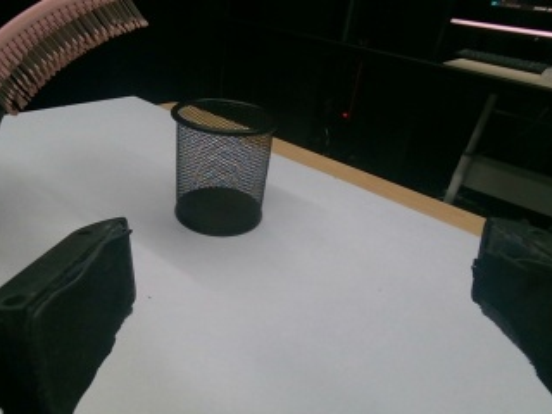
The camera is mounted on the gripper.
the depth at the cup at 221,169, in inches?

The cup at 221,169 is at a depth of 12 inches.

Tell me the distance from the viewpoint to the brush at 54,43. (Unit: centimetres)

In camera coordinates, the brush at 54,43 has a depth of 25 centimetres.

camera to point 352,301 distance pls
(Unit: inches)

Along the camera's viewing axis, point 352,301 is 11 inches out.

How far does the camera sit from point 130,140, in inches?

The camera sees point 130,140 at a depth of 19 inches.

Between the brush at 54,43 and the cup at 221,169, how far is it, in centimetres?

From the cup at 221,169 to the brush at 54,43 it is 14 centimetres.

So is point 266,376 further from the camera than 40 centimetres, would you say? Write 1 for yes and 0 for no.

0

